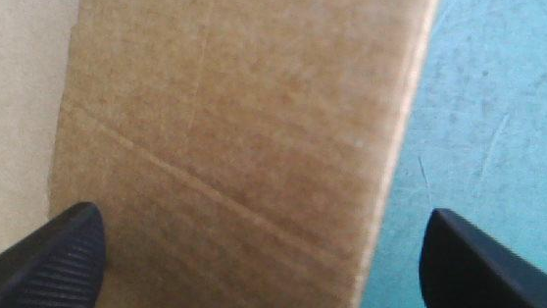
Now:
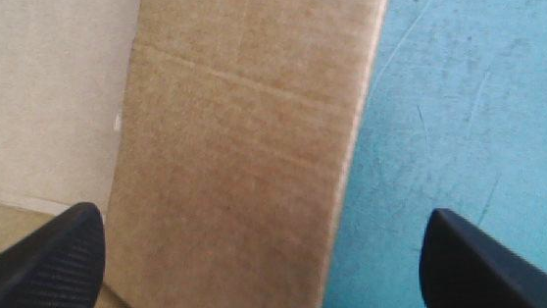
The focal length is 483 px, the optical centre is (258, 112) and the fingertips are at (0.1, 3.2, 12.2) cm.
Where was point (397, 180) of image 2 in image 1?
[393, 248]
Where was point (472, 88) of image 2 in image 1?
[487, 136]
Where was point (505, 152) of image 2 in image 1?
[522, 212]
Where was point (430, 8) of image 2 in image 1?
[438, 34]
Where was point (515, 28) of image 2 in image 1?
[542, 61]
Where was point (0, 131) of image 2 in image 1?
out of view
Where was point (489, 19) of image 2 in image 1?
[511, 48]
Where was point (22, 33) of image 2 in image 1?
out of view
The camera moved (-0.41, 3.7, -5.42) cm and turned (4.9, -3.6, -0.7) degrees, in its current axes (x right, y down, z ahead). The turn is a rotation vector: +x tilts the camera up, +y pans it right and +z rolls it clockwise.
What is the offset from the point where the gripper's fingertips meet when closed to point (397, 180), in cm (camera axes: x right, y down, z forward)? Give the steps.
Match in image 1: (393, 248)
Lens distortion: small
With the camera's turn undone = (393, 248) rotated by (-4.9, 3.6, 0.7) degrees = (429, 299)
Parallax in y = 299 − 180 = 119 px
Pixels from centre = 299 − 112 = 187 px
Depth = (focal length × move down − pixels from centre × move ahead) ÷ parallax = (483 × 3.7 − 187 × (-5.42)) ÷ 119 = (1787.1 − (-1013.54)) ÷ 119 = 2800.64 ÷ 119 = 23.5 cm
Right of the camera = (x − centre x) × depth ÷ focal length = (397 − 258) × 23.5 ÷ 483 = 6.8 cm
Down from the camera = (y − centre y) × depth ÷ focal length = (180 − 112) × 23.5 ÷ 483 = 3.3 cm
Offset = (right, down, depth) − fingertips = (6.8, 3.3, 23.5) − (0.1, 3.2, 12.2) = (6.7, 0.1, 11.3) cm
If I closed now, would that point be between the fingertips? no
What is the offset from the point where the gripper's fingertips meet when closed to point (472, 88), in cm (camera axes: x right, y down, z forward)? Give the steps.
Match in image 1: (487, 136)
Lens distortion: small
With the camera's turn undone = (487, 136) rotated by (-4.9, 3.6, 0.7) degrees = (527, 182)
Parallax in y = 182 − 88 = 94 px
Pixels from centre = 182 − 112 = 70 px
Depth = (focal length × move down − pixels from centre × move ahead) ÷ parallax = (483 × 3.7 − 70 × (-5.42)) ÷ 94 = (1787.1 − (-379.4)) ÷ 94 = 2166.5 ÷ 94 = 23.0 cm
Right of the camera = (x − centre x) × depth ÷ focal length = (472 − 258) × 23.0 ÷ 483 = 10.2 cm
Down from the camera = (y − centre y) × depth ÷ focal length = (88 − 112) × 23.0 ÷ 483 = -1.1 cm
Offset = (right, down, depth) − fingertips = (10.2, -1.1, 23.0) − (0.1, 3.2, 12.2) = (10.1, -4.3, 10.8) cm
If I closed now, would that point be between the fingertips? no
